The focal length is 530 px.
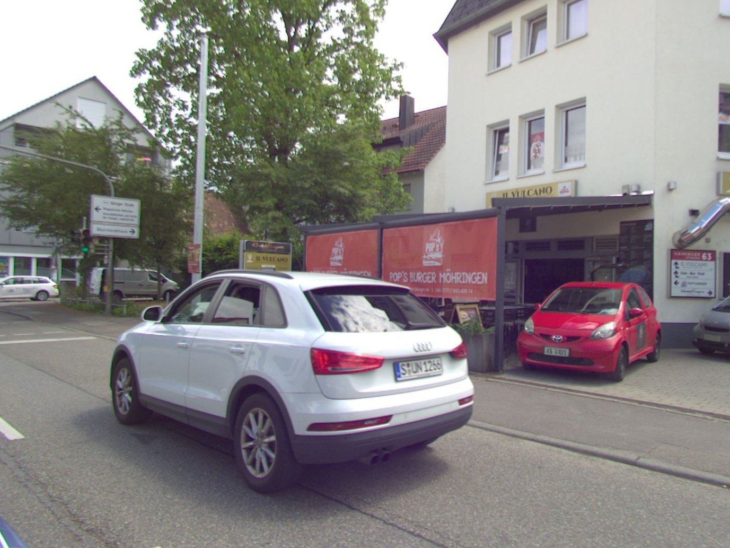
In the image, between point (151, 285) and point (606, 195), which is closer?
point (606, 195)

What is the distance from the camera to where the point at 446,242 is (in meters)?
9.58

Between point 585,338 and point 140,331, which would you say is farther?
point 140,331

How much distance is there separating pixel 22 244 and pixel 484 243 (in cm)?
4001

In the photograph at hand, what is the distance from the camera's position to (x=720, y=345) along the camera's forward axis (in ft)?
32.0

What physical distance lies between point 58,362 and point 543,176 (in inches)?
458

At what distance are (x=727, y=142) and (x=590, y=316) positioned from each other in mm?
7339

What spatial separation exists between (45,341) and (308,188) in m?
8.93

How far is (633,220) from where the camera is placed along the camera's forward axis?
11.6 m

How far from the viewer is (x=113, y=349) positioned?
11930mm

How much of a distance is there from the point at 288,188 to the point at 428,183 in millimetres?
9904

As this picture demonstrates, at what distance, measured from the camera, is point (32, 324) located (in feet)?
60.2

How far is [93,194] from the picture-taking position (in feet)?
70.6

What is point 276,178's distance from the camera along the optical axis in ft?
60.6

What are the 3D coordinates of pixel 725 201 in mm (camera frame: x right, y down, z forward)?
(7833, -1534, 10789)

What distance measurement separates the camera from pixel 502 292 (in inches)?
328

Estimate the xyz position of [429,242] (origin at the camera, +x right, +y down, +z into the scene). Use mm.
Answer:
(1247, -596, 10027)

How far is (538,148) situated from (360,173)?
7.42 metres

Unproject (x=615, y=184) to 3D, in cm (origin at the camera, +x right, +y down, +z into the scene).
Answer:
(595, -206, 1199)

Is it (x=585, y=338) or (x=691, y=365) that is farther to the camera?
(x=691, y=365)

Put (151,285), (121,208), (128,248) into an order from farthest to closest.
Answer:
(151,285) > (128,248) > (121,208)

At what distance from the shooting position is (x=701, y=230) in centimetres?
1079

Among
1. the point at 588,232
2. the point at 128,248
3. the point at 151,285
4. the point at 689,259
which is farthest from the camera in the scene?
the point at 151,285
